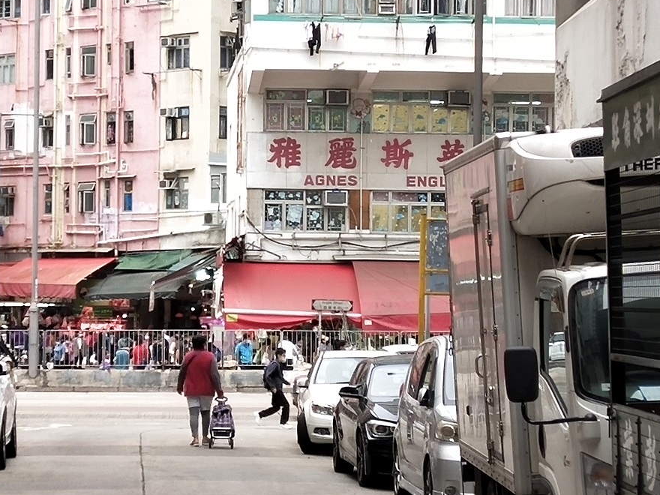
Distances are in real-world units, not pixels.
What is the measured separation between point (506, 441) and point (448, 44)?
29975 mm

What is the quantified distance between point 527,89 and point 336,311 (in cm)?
768

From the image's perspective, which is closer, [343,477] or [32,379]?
[343,477]

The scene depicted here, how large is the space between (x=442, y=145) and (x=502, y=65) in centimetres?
287

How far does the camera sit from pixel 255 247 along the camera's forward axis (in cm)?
4107

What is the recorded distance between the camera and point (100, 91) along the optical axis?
180 feet

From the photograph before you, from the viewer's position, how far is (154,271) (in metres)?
48.8

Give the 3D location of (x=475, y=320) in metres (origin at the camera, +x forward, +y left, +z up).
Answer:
(11.49, -1.04, -0.53)

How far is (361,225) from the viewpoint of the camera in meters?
41.5

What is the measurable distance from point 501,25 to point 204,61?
15.2 meters

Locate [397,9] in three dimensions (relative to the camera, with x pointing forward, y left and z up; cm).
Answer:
(3951, -168, 594)

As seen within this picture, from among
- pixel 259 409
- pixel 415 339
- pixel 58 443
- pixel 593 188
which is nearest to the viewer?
pixel 593 188

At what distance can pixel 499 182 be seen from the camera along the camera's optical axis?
10387 mm

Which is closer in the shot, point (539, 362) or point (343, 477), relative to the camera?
point (539, 362)

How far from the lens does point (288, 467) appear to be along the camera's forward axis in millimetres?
19991

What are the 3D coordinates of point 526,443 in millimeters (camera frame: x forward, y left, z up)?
(10177, -1246, -1252)

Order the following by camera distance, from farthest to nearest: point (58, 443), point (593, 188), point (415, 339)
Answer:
point (415, 339) → point (58, 443) → point (593, 188)

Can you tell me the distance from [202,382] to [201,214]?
29.3 meters

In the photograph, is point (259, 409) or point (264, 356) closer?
point (259, 409)

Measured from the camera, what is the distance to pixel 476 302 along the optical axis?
37.4 ft

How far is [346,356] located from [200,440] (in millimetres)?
2555

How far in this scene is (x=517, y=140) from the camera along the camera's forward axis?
33.8 ft

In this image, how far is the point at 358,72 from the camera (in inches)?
1552
